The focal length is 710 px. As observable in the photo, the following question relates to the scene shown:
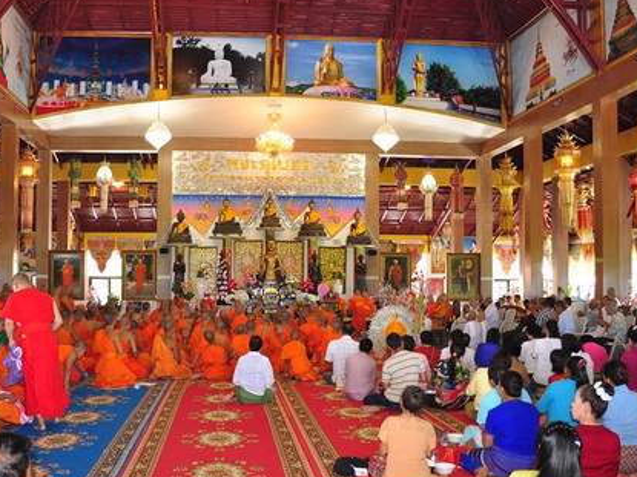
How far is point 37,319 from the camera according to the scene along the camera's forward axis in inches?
244

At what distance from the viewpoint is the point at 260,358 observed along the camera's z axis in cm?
752

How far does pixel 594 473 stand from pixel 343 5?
46.4ft

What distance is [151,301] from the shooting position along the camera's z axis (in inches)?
716

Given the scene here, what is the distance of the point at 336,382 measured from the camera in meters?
8.59

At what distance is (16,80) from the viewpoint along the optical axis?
48.3 feet

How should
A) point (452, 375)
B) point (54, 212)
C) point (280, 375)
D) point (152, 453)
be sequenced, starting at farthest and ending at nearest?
point (54, 212) → point (280, 375) → point (452, 375) → point (152, 453)

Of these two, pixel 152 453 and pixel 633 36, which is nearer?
pixel 152 453

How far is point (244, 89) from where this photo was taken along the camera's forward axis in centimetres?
1666

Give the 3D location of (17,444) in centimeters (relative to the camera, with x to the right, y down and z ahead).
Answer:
(-88, 60, 200)

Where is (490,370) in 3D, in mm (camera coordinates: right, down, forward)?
(1261, 973, 5255)

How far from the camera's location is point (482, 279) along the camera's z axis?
18486 mm

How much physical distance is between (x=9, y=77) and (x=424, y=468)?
12866mm

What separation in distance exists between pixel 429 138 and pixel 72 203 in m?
10.3

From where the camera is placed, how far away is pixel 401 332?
33.2ft

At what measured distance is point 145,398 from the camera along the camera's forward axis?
778 cm

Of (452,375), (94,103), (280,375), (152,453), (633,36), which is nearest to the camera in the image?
(152,453)

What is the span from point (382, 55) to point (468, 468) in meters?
13.5

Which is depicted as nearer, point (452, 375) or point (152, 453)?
point (152, 453)

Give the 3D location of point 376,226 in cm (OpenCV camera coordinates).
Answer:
(158, -33, 1946)

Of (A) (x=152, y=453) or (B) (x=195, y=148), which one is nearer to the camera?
(A) (x=152, y=453)

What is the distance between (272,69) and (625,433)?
1310 centimetres

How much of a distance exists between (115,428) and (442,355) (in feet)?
12.6
